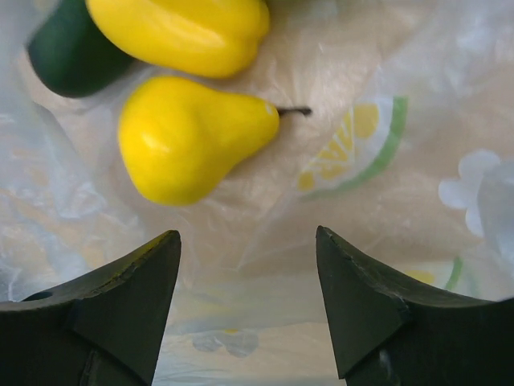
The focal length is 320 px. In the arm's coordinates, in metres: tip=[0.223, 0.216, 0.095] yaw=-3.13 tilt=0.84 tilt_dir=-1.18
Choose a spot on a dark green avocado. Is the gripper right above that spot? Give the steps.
Dark green avocado: pixel (73, 52)
Where the gripper would land: (288, 213)
Gap right in the picture ≈ -0.122 m
Gap up in the picture ≈ 0.102 m
Picture right, in the arm's axes = (cos(yaw), sin(yaw)) = (cos(-3.13), sin(-3.13)) = (-1.000, -0.012)
Picture up, in the arm's axes = (-sin(yaw), cos(yaw)) = (0.012, -1.000)
Move = gap right * picture right + gap up * picture up = -0.122 * (-1.000, -0.012) + 0.102 * (0.012, -1.000) = (0.123, -0.101) m
New position = tip + move = (0.223, 0.216) + (0.123, -0.101) = (0.346, 0.115) m
Length of the move = sqrt(0.123^2 + (-0.101)^2) = 0.159 m
Lined up (within 0.02 m)? 0.159 >= 0.02, so no
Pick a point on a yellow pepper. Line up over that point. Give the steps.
Yellow pepper: pixel (185, 33)
Where the gripper would land: (288, 213)
Gap right in the picture ≈ -0.040 m
Gap up in the picture ≈ 0.101 m
Picture right, in the arm's axes = (cos(yaw), sin(yaw)) = (cos(-3.13), sin(-3.13)) = (-1.000, -0.012)
Picture up, in the arm's axes = (-sin(yaw), cos(yaw)) = (0.012, -1.000)
Move = gap right * picture right + gap up * picture up = -0.040 * (-1.000, -0.012) + 0.101 * (0.012, -1.000) = (0.041, -0.101) m
New position = tip + move = (0.223, 0.216) + (0.041, -0.101) = (0.264, 0.115) m
Length of the move = sqrt(0.041^2 + (-0.101)^2) = 0.109 m
Lined up before moving (within 0.02 m)? 0.109 >= 0.02, so no
